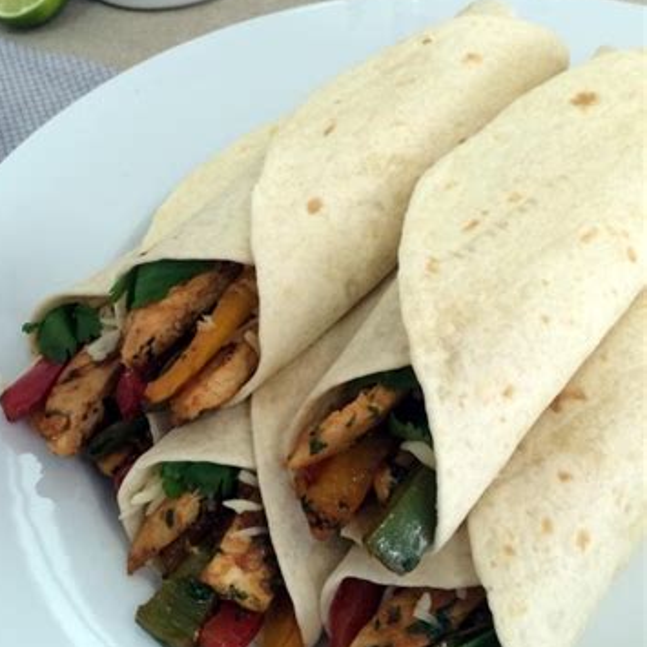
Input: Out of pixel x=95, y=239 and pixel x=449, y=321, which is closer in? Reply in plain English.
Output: That would be pixel x=449, y=321.
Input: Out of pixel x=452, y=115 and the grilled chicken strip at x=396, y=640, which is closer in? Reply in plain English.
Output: That would be the grilled chicken strip at x=396, y=640.
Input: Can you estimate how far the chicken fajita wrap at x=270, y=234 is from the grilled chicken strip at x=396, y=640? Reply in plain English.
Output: About 12.2 cm, straight-line.
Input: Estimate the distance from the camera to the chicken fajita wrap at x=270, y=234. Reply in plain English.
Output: It's about 46.7 cm away.
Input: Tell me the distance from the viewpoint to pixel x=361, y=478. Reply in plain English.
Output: About 44.8 cm.
